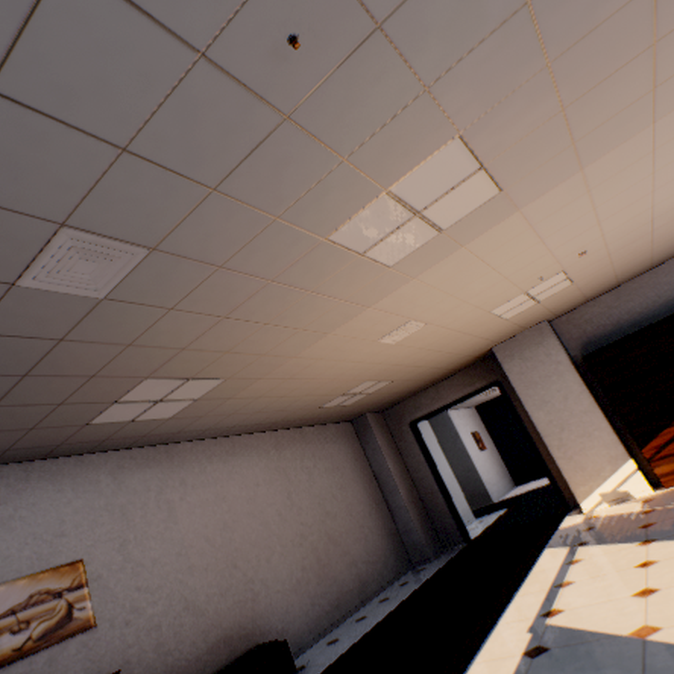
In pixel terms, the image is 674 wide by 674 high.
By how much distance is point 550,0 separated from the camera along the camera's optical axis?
2184mm

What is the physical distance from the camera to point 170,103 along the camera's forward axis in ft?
5.94

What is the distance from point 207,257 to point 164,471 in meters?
4.08

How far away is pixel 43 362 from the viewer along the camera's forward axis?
3.09 m

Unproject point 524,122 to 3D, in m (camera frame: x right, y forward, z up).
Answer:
(1.07, 2.94, 1.25)

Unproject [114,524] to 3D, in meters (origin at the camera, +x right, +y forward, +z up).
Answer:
(-2.44, 5.10, -2.05)

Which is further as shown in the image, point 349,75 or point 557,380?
point 557,380

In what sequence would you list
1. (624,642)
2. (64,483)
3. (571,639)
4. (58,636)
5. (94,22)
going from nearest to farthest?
(94,22), (624,642), (571,639), (58,636), (64,483)

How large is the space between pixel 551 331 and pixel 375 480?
4.35m

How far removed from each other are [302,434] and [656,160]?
640cm

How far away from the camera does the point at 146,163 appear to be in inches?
79.1

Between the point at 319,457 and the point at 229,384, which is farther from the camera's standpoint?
the point at 319,457

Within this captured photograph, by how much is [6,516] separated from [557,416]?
786 cm

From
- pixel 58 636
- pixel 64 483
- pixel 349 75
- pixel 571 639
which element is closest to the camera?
pixel 349 75

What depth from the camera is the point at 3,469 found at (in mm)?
4466

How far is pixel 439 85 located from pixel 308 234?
3.63 ft

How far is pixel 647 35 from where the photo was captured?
2.70 m

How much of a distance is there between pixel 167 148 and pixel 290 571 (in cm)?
636

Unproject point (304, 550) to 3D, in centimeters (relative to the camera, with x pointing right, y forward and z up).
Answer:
(-52, 727, -321)

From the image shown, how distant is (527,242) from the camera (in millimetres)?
4789

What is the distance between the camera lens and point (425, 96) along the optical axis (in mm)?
2385

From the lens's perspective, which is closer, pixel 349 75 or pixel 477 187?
pixel 349 75

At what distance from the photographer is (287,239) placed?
9.84ft
